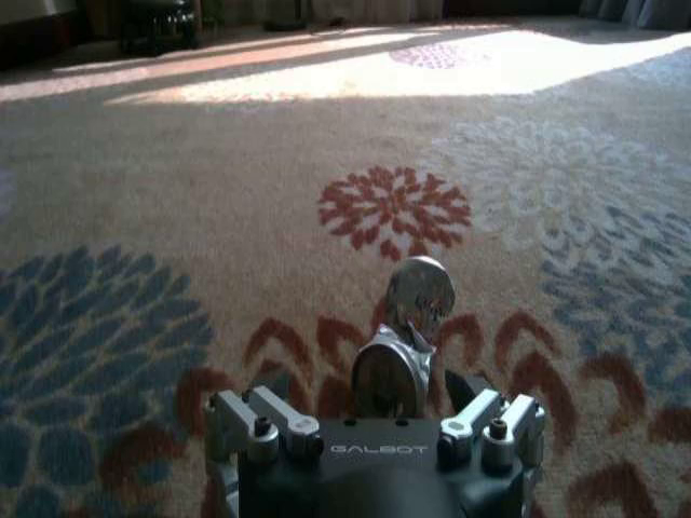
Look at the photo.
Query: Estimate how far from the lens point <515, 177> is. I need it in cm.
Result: 52.7 cm
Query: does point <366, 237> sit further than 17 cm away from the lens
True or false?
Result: True
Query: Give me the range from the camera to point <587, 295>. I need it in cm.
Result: 34.2 cm
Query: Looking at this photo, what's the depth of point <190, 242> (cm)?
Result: 42.6 cm
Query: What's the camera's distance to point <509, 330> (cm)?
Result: 31.3 cm
